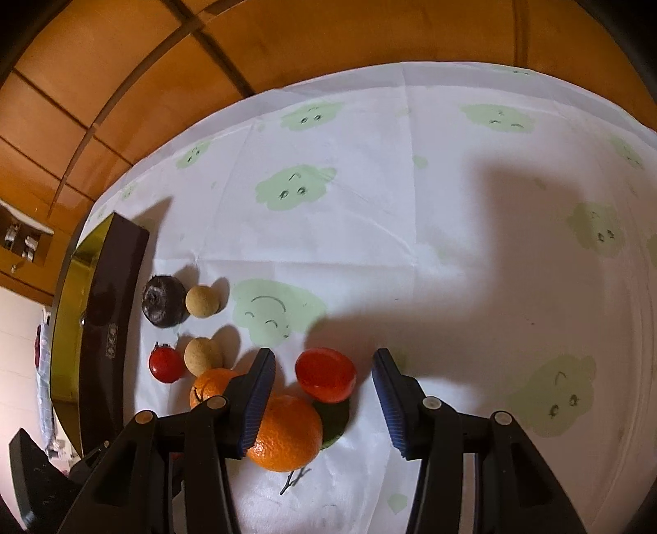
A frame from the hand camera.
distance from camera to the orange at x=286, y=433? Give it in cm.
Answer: about 9.5 centimetres
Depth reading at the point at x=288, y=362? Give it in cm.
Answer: about 14.2 centimetres
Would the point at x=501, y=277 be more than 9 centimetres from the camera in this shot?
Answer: yes
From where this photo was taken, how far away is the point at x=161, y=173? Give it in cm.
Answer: about 29.2 centimetres
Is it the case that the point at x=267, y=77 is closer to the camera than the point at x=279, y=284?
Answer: no
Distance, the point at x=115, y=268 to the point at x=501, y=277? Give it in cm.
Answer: about 32.4 centimetres
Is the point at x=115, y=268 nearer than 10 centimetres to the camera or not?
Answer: no
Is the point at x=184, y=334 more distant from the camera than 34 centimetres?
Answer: no
